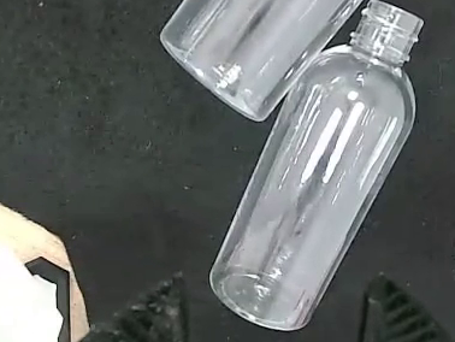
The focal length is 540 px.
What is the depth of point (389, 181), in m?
0.213
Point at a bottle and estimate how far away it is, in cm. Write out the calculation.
Location: (342, 128)
Endpoints: (242, 315), (403, 11)
Span in pixels = √((403 − 242)² + (315 − 11)²) = 344 px
True span ≈ 11.2 cm
Distance from the camera = focal length × true span ÷ span in pixels = 540 × 11.2 ÷ 344 = 17.6 cm
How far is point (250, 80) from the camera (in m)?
0.162
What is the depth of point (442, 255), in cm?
22.7
